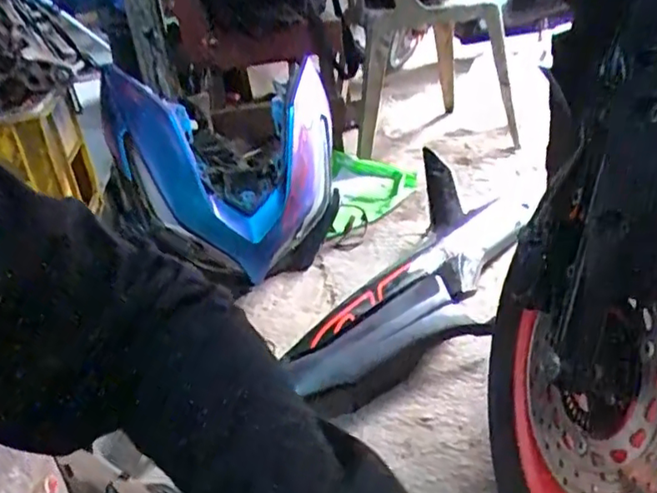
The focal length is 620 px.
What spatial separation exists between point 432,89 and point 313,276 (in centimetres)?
112.9

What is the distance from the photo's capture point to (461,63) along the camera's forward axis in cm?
228.9

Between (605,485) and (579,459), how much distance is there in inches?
1.30

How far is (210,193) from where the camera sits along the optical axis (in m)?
1.09

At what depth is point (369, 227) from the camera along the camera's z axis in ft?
4.55

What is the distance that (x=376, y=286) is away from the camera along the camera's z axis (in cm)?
99.1

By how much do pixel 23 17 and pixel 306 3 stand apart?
0.72 m

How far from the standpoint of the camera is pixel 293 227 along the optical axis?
3.914 feet

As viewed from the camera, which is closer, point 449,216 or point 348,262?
point 348,262

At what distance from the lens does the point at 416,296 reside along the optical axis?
982 millimetres

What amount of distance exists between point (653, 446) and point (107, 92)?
1.02 meters

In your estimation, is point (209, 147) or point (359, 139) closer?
point (209, 147)

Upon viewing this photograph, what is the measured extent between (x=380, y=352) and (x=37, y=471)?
49.6 centimetres

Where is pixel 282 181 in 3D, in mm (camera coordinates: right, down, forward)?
(-89, -126, 1196)

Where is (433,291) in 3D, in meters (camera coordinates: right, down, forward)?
(0.168, 0.071, 0.992)

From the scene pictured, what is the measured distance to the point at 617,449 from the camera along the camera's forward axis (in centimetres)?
49.2

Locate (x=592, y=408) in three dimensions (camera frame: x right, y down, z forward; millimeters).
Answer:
(229, 141, 538)

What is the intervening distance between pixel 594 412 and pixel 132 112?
904mm

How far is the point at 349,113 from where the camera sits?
1.85 meters

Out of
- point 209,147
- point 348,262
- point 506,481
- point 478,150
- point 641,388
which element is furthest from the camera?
point 478,150

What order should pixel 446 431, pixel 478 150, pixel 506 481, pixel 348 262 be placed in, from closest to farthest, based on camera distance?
1. pixel 506 481
2. pixel 446 431
3. pixel 348 262
4. pixel 478 150

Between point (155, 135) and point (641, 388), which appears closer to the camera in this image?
point (641, 388)

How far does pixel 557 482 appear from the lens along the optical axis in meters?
0.57
